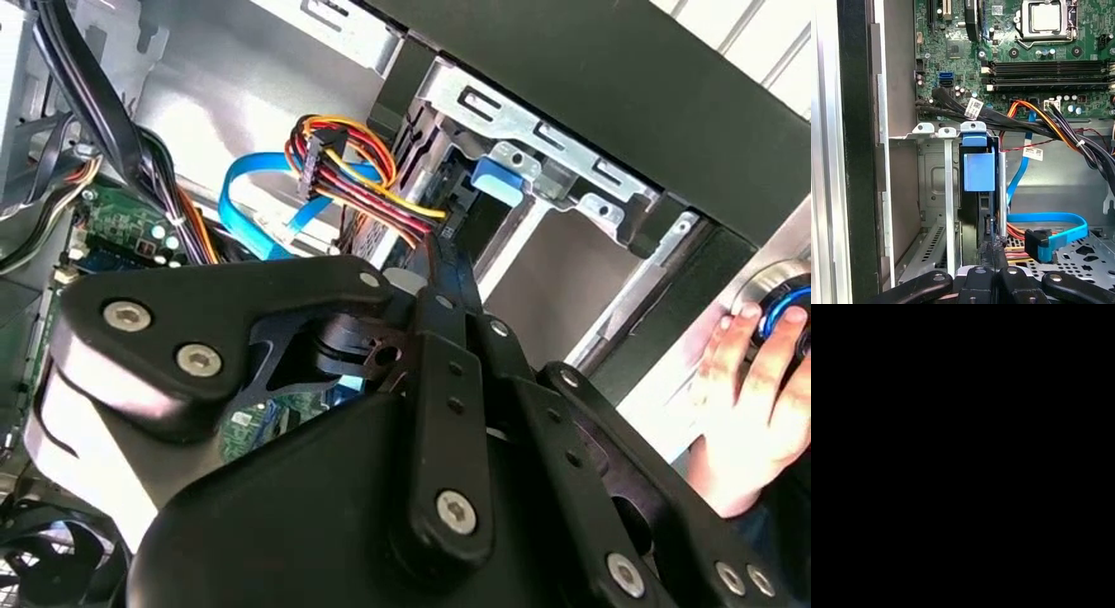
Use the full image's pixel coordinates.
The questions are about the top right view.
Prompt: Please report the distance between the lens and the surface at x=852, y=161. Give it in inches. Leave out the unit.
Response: 6.3

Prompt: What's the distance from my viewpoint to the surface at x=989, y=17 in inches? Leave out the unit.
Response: 11.8

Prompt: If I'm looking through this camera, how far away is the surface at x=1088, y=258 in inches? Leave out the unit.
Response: 10.1

